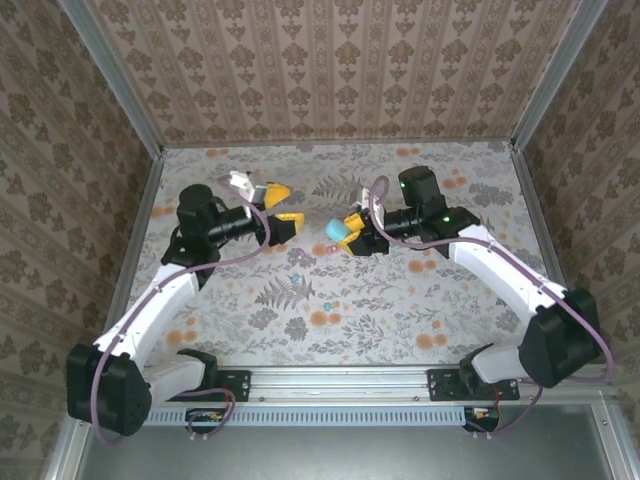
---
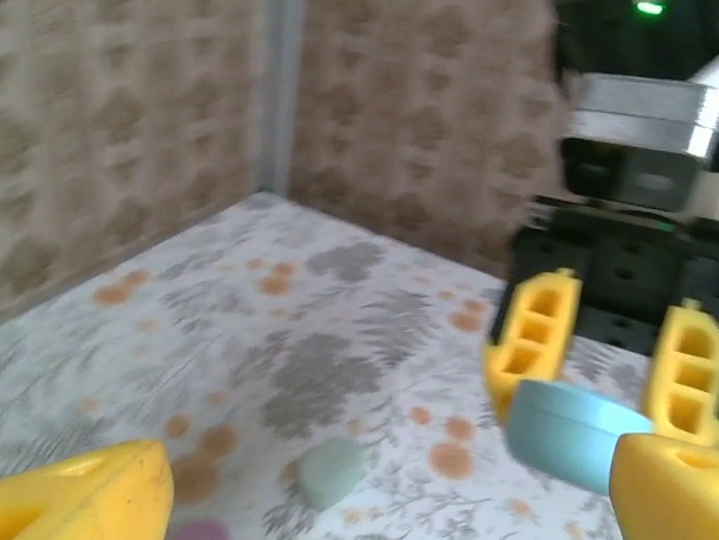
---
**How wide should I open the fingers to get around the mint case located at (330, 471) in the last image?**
Approx. 1.8 inches

